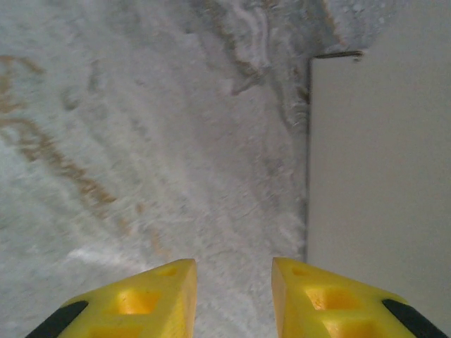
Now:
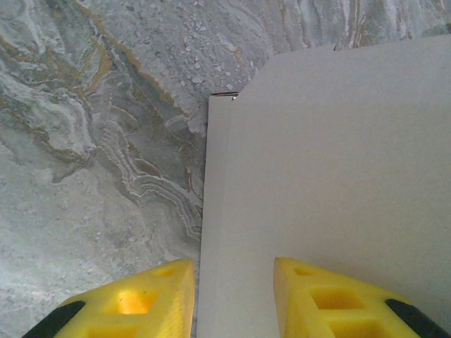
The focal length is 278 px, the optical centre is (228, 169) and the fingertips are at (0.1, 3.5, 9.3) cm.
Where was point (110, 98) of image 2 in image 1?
[288, 14]
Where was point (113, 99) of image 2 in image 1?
[290, 15]
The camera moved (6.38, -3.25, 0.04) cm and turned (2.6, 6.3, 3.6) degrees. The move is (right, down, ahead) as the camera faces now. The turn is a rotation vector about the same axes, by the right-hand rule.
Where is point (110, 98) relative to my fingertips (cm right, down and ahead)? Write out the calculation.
Match in image 1: (288, 14)
Lens distortion: small
Without the rotation = (288, 14) rotated by (-2.6, -6.3, -3.6) degrees = (247, 30)
Parallax in x = 247 - 110 = 137 px
Pixels from centre = 247 - 228 = 19 px
Depth = (focal length * move right - pixels from centre * move ahead) / parallax = (278 * 6.38 - 19 * 0.04) / 137 = (1773.64 - 0.76) / 137 = 1772.88 / 137 = 12.9 cm
Right of the camera = (x - centre x) * depth / focal length = (110 - 228) * 12.9 / 278 = -5.5 cm
Down from the camera = (y - centre y) * depth / focal length = (98 - 169) * 12.9 / 278 = -3.3 cm
Offset = (right, down, depth) - fingertips = (-5.5, -3.3, 12.9) - (0.1, 3.5, 9.3) = (-5.6, -6.8, 3.6) cm
Between the fingers? no
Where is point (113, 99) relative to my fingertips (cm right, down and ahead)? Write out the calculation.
Match in image 1: (290, 15)
Lens distortion: small
Without the rotation = (290, 15) rotated by (-2.6, -6.3, -3.6) degrees = (249, 31)
Parallax in x = 249 - 113 = 136 px
Pixels from centre = 249 - 228 = 21 px
Depth = (focal length * move right - pixels from centre * move ahead) / parallax = (278 * 6.38 - 21 * 0.04) / 136 = (1773.64 - 0.84) / 136 = 1772.8 / 136 = 13.0 cm
Right of the camera = (x - centre x) * depth / focal length = (113 - 228) * 13.0 / 278 = -5.4 cm
Down from the camera = (y - centre y) * depth / focal length = (99 - 169) * 13.0 / 278 = -3.3 cm
Offset = (right, down, depth) - fingertips = (-5.4, -3.3, 13.0) - (0.1, 3.5, 9.3) = (-5.5, -6.8, 3.7) cm
Between the fingers? no
